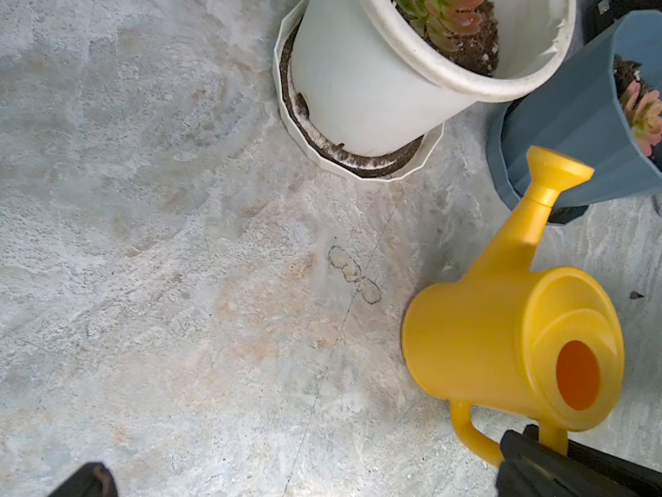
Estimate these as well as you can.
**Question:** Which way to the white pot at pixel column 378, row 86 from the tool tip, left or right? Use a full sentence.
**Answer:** The side of the gripper that the white pot at pixel column 378, row 86 is on is the right.

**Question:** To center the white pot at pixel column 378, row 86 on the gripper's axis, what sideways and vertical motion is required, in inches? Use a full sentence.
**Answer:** Aligning the claw with the white pot at pixel column 378, row 86 in the tool frame takes 1.8 inches right and 2.5 inches up.

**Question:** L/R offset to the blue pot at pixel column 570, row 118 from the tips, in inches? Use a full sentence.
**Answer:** Seen from the wrist camera, the blue pot at pixel column 570, row 118 is offset from the fingertips by 8.5 inches right.

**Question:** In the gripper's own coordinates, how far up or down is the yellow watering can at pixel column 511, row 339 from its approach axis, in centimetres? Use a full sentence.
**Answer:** In the gripper's frame, the vertical correction needed to align with the yellow watering can at pixel column 511, row 339 is 6.1 centimetres down.

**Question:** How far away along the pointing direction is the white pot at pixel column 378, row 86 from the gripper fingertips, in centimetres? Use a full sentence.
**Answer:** The white pot at pixel column 378, row 86 lies ahead of the gripper tips, along the gripper axis, by 20.1 centimetres.

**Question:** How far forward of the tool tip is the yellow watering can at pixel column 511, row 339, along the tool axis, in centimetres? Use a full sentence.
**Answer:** Measured along the approach axis, the fingertips are short of the yellow watering can at pixel column 511, row 339 by 12.7 centimetres.

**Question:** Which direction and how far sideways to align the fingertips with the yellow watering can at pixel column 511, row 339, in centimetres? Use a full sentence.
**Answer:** Relative to the jaws, the side-to-side position of the yellow watering can at pixel column 511, row 339 is 12.2 centimetres right.

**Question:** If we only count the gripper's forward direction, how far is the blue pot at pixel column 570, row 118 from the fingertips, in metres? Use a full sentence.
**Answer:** The blue pot at pixel column 570, row 118 lies ahead of the gripper tips, along the gripper axis, by 0.273 metres.

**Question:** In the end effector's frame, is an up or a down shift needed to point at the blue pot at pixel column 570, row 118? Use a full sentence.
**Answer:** In the tool frame, pointing straight at the blue pot at pixel column 570, row 118 requires the gripper to move up.

